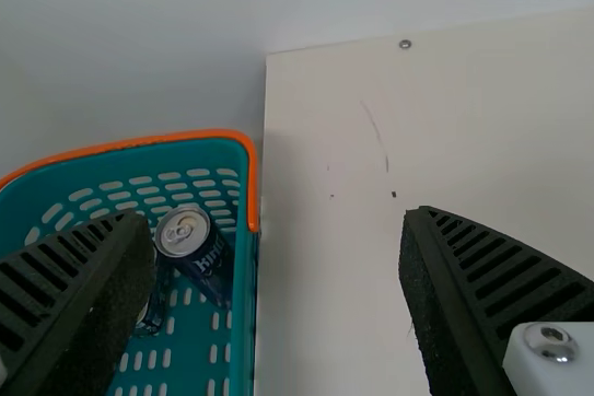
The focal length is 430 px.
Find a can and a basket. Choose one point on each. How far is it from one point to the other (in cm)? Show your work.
Can: pixel (187, 236), depth ~ 39.6 cm
Basket: pixel (179, 391), depth ~ 47.3 cm
Difference across the image ~ 18.5 cm
Depth difference = 47.3 - 39.6 = 7.7 cm
Distance = sqrt(difference across the image**2 + depth difference**2) = sqrt(18.5**2 + 7.7**2) = 20.0 cm
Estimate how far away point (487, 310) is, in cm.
8.1
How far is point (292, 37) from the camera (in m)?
0.518
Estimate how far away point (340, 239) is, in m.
0.385
